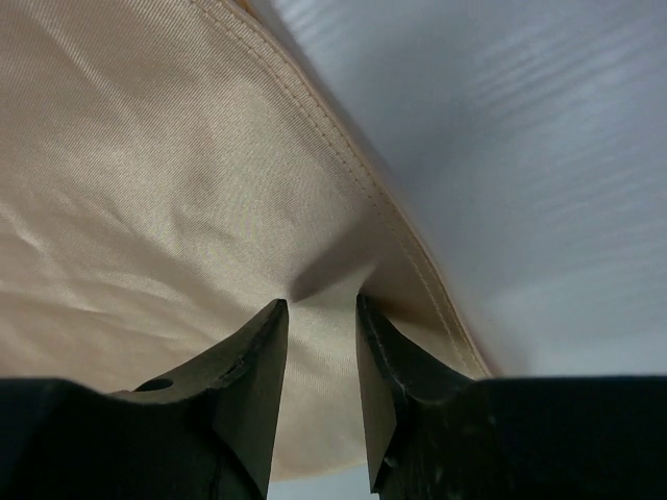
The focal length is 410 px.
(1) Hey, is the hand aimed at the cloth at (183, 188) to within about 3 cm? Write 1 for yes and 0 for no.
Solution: 0
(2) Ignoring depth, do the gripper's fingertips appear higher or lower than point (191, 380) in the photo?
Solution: higher
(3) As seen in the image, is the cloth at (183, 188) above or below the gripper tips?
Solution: above
